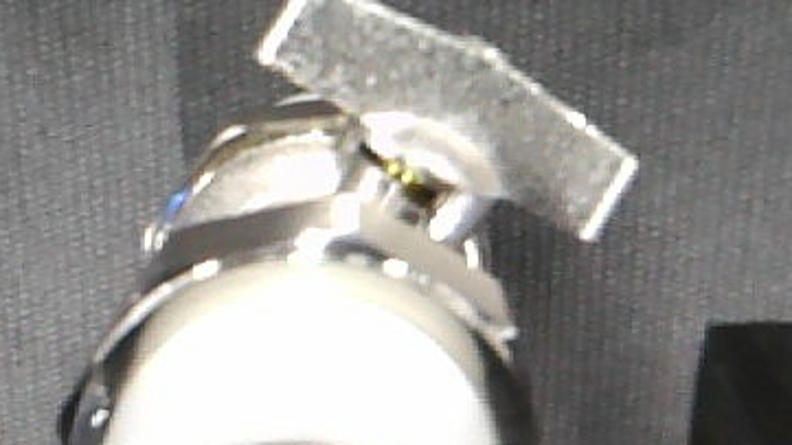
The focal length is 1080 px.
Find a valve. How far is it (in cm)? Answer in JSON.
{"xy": [343, 338], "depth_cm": 9.6}
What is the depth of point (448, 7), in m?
0.170
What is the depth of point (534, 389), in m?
0.185
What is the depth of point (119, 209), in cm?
18.0
